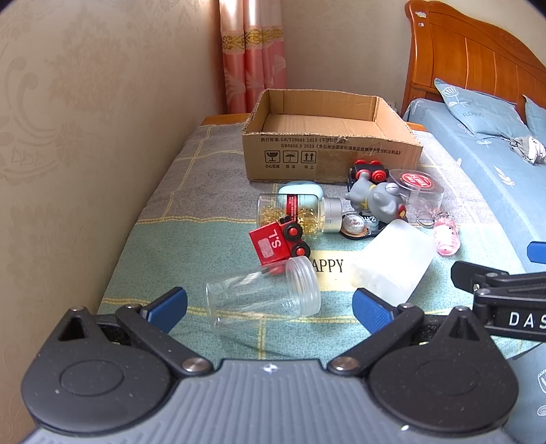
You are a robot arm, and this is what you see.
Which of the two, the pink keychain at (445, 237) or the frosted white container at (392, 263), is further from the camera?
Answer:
The pink keychain, I'd say.
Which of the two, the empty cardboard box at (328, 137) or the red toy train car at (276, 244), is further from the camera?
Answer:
The empty cardboard box, I'd say.
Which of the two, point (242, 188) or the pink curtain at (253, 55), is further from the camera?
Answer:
The pink curtain at (253, 55), I'd say.
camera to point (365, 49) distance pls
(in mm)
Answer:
Estimated at 1082 millimeters.
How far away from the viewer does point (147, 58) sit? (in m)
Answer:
Its depth is about 0.308 meters.
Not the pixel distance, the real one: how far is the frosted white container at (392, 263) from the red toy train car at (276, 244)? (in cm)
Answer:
Straight line: 11.1 centimeters.
